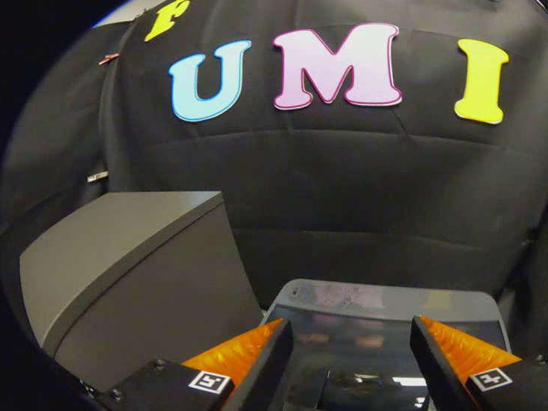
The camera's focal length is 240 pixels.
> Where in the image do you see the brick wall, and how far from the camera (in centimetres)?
not in the image
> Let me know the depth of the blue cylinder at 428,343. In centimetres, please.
can't see any blue cylinder
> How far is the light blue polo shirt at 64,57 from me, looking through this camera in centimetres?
not visible
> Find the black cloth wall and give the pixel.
355,194
